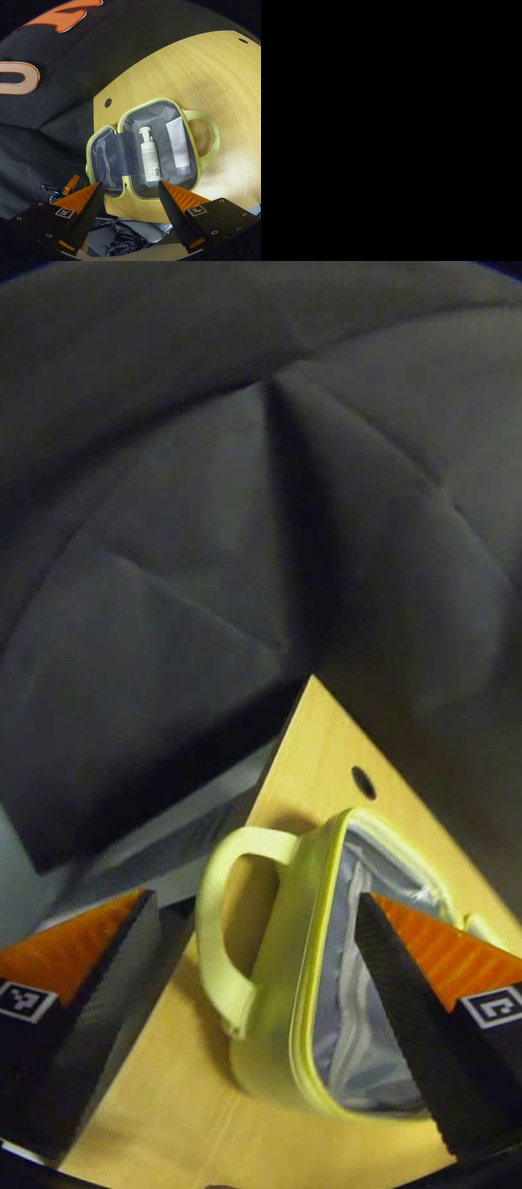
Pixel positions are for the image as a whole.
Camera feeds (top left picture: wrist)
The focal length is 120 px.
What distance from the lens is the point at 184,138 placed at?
0.267 m

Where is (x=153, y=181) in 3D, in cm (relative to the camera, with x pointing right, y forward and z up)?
(7.1, 31.4, -17.4)

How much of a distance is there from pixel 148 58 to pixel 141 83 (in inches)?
6.11

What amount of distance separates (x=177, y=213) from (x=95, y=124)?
58.6 cm

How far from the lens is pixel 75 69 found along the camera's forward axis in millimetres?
363

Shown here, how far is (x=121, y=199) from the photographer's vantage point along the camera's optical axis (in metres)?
0.403

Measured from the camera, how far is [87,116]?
2.322ft

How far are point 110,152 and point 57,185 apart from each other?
63.1 cm

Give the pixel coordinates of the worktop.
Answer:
(239, 109)

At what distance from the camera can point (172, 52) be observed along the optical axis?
352 mm

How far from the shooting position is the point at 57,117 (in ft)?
1.956

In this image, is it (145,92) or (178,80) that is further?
(145,92)

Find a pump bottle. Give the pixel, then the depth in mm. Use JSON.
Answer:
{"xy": [149, 156], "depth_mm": 310}

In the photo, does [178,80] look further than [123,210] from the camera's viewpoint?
No

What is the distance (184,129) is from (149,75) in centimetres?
30.1

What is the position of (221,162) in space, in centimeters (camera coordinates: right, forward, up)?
(23.6, 21.8, -9.1)

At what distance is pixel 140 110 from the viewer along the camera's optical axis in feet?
1.182

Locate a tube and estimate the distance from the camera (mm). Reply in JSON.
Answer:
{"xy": [178, 144], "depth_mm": 275}

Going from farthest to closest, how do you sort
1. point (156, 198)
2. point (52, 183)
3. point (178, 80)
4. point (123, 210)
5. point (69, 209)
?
1. point (52, 183)
2. point (123, 210)
3. point (178, 80)
4. point (156, 198)
5. point (69, 209)

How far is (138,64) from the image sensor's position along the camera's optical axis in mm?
462
